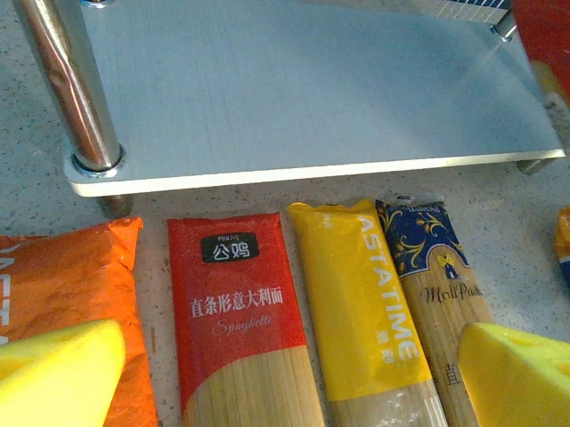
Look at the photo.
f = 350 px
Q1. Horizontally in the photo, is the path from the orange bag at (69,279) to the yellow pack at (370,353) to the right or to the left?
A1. Right.

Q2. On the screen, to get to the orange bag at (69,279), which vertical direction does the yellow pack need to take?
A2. Up.

